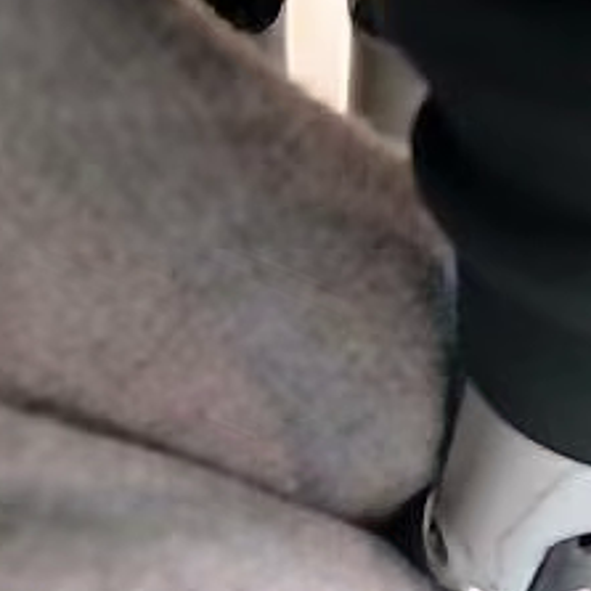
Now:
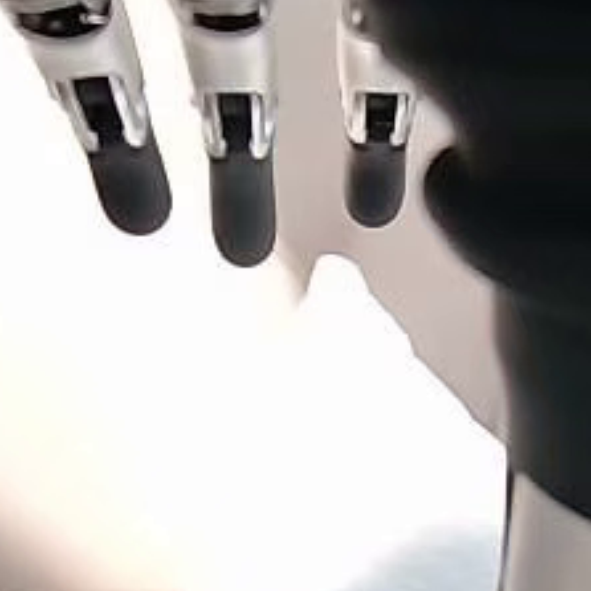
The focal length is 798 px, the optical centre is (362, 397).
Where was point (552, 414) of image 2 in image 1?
on the gripper
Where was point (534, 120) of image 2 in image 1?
on the gripper
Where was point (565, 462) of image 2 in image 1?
on the gripper
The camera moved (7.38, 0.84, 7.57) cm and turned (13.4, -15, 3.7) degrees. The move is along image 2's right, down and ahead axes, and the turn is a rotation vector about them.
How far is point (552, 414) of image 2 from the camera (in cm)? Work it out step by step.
Same point in image 1: it moves with the camera, so can't triangulate
Depth ≈ 7.8 cm
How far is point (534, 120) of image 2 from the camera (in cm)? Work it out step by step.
Same point in image 1: it moves with the camera, so can't triangulate
Depth ≈ 6.3 cm
